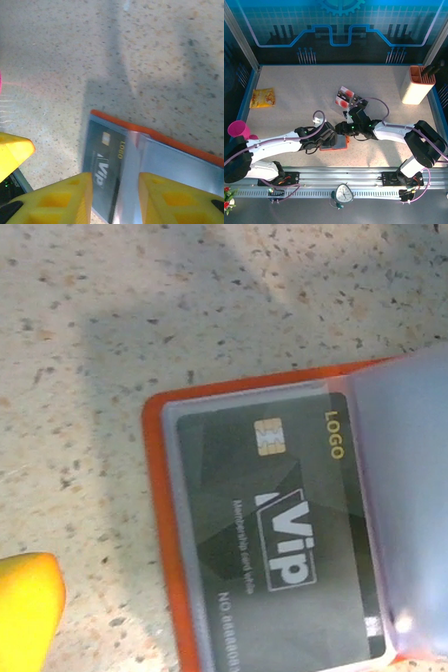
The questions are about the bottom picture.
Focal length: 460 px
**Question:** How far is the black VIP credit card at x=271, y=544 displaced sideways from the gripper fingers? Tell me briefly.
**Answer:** 0.5 cm to the left, approximately.

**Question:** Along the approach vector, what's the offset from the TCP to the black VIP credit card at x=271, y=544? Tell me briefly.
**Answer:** Roughly 4.1 cm ahead of the tips.

